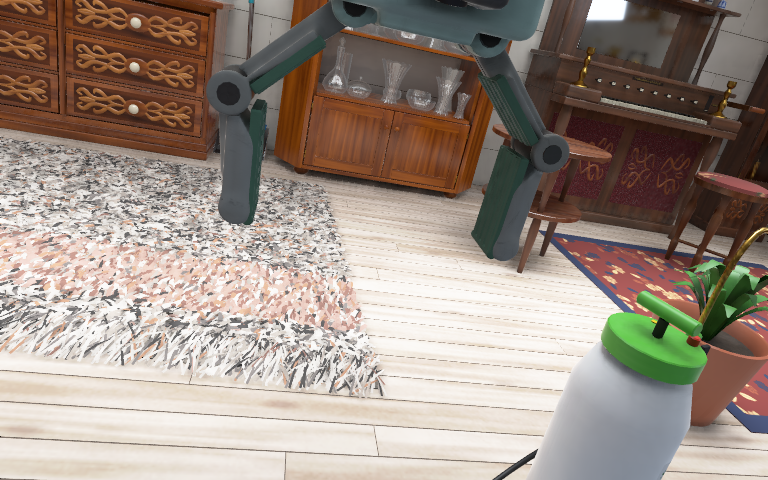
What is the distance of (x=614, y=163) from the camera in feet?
10.222

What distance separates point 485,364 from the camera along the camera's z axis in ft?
4.961

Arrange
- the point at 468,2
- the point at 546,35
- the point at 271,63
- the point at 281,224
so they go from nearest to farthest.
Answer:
the point at 468,2
the point at 271,63
the point at 281,224
the point at 546,35

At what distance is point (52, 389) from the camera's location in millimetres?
1082

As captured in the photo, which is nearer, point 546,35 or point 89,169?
point 89,169

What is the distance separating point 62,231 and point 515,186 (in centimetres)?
184.2

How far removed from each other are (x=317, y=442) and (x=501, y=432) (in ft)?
1.489

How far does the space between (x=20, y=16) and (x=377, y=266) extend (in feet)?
6.625

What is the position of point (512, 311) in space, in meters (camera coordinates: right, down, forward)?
(0.463, 0.258, 1.862)

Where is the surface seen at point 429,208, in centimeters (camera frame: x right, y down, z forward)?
(24.5, -17.0, 278.6)

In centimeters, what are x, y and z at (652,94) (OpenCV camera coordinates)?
(153.2, -83.0, 294.9)

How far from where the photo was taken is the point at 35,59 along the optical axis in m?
2.436

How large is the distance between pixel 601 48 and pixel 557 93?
655mm

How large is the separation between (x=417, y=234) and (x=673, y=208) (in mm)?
1931

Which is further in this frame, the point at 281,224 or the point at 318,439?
the point at 281,224

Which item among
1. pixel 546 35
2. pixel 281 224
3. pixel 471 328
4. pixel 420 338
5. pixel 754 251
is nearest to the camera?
pixel 420 338

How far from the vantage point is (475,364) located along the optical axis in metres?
1.499

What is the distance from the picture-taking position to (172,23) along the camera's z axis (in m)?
2.454

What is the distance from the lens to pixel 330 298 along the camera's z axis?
165.3cm

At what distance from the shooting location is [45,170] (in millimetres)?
2129

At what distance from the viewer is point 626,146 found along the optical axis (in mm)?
3082

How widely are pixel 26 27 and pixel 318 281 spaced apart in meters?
1.917

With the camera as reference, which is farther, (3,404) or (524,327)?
(524,327)
